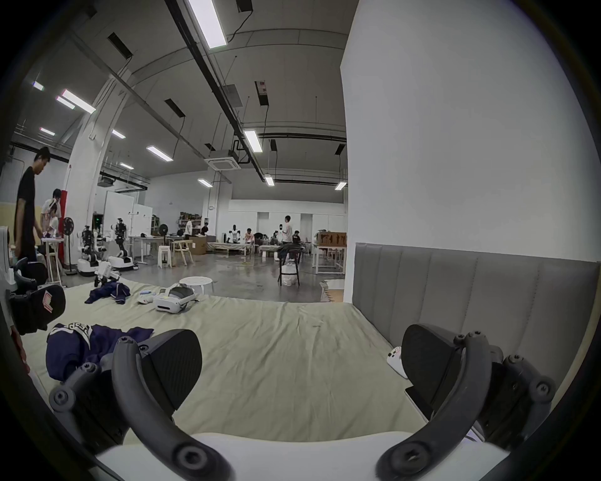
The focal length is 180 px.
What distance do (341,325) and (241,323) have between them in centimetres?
45.8

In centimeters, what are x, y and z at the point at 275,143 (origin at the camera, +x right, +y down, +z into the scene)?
(-108.0, -427.9, 704.2)

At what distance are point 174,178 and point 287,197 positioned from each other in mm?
5975

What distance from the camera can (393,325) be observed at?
556mm

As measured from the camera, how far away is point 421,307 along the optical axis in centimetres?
42.5

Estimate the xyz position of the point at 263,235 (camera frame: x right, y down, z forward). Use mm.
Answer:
(-1561, -252, 7386)

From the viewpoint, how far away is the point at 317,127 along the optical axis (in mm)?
5591

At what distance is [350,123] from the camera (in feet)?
4.558

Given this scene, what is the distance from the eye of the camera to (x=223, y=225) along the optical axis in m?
7.275

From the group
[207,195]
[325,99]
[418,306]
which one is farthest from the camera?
[207,195]

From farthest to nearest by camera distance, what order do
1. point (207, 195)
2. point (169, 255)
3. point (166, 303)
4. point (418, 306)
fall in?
1. point (207, 195)
2. point (169, 255)
3. point (166, 303)
4. point (418, 306)

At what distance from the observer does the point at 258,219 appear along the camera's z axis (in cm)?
748.9

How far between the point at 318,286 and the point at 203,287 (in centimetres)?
234.8

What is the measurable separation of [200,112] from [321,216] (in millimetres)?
6431

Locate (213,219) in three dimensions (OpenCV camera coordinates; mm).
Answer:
(-3871, -930, 7248)

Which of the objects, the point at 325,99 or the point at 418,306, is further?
the point at 325,99

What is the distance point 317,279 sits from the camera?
3821 millimetres

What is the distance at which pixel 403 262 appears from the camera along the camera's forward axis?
21.93 inches

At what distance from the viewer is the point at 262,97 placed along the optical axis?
4442mm

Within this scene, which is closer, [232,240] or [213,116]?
[213,116]

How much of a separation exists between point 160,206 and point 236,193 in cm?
401.7

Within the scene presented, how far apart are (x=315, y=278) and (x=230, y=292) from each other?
1.948m

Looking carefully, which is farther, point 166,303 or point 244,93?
point 244,93
